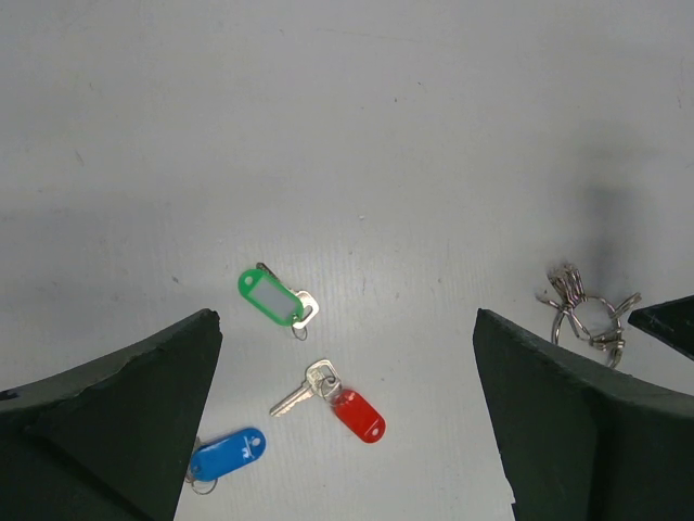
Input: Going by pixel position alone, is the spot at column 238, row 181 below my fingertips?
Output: no
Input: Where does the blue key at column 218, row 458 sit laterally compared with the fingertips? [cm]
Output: left: 8.2
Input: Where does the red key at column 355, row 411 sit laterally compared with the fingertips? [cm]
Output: right: 0.5
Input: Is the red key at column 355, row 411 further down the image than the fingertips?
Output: yes
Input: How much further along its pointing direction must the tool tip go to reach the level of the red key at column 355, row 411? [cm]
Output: 3.1
